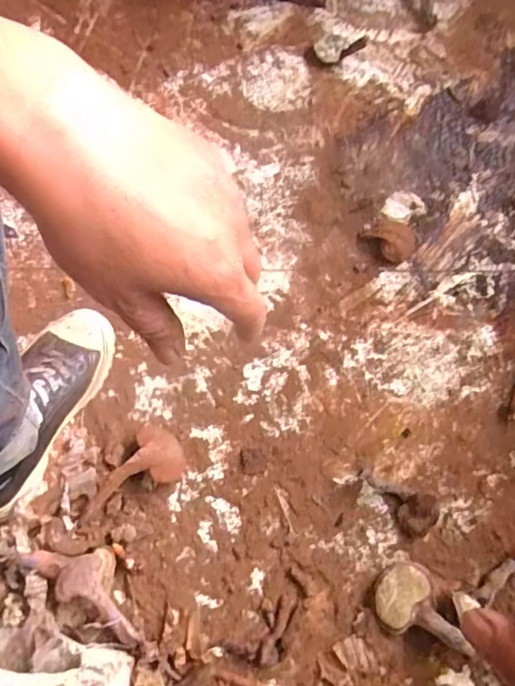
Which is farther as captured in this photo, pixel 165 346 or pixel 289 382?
pixel 289 382

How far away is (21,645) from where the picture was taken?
49.2 centimetres

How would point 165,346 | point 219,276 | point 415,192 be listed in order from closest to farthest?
1. point 219,276
2. point 165,346
3. point 415,192

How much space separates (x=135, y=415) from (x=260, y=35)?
0.53 m

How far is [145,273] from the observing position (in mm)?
196

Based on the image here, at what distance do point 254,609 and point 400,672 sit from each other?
0.493 ft

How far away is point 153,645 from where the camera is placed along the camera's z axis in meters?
0.50

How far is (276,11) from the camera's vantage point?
0.72 meters

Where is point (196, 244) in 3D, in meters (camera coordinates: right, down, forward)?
(-0.023, -0.037, 0.198)

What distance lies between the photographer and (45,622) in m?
0.49

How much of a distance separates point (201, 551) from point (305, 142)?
1.631ft

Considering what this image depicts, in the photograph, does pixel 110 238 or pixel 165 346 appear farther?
pixel 165 346

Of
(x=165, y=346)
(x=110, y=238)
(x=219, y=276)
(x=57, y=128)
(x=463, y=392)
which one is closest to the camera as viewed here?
(x=57, y=128)

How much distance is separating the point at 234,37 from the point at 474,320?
489 millimetres

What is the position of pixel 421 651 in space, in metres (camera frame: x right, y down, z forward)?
(0.161, 0.304, 0.519)

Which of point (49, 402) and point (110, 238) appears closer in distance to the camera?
point (110, 238)

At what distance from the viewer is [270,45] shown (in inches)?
27.96

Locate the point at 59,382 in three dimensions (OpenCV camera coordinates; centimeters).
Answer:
(-20.2, 4.0, 53.8)

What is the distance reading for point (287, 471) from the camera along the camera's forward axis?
1.844ft

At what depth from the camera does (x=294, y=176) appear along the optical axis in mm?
652

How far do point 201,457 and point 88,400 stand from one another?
0.460ft

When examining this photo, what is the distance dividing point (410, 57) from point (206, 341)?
466mm

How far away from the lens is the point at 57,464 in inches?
22.43
